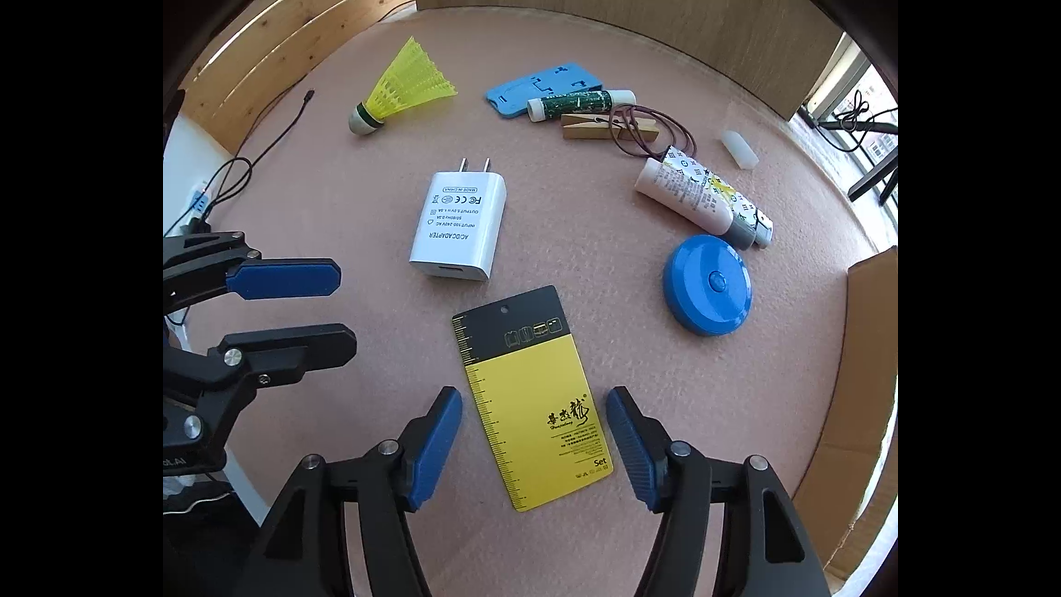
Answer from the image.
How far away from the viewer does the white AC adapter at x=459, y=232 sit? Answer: 11.2 cm
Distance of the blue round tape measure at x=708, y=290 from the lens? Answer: 11.2 cm
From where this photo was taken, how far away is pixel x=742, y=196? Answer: 12.3 cm
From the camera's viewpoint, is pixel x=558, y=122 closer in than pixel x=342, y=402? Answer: no
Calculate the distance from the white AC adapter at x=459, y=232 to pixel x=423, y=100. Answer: 12.9 cm
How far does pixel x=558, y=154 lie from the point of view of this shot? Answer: 14.2 cm
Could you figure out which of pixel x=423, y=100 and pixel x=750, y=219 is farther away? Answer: pixel x=423, y=100
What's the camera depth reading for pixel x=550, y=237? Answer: 13.4 cm
